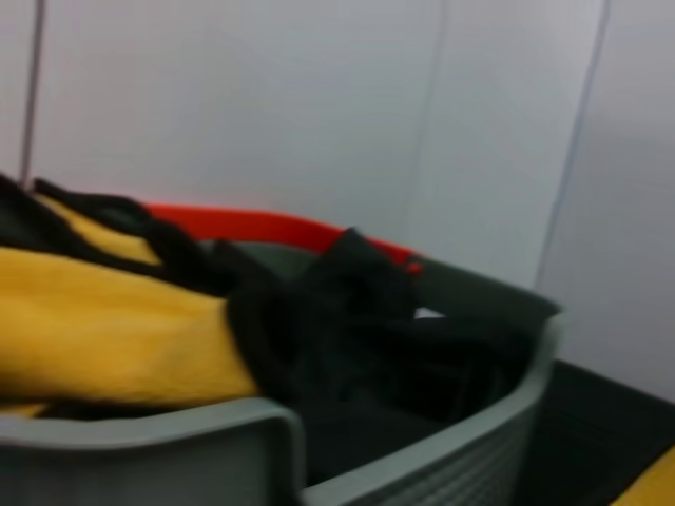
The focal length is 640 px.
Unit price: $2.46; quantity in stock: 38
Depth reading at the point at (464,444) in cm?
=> 25.9
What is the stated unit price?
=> $2.46
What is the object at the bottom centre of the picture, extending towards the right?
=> It is a grey plastic container with a raised rim.
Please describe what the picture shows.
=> The picture shows a blurry, close view of a grey plastic container holding black and yellow fabric, with a pale panelled surface behind it.
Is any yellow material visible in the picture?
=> Yes, it is.
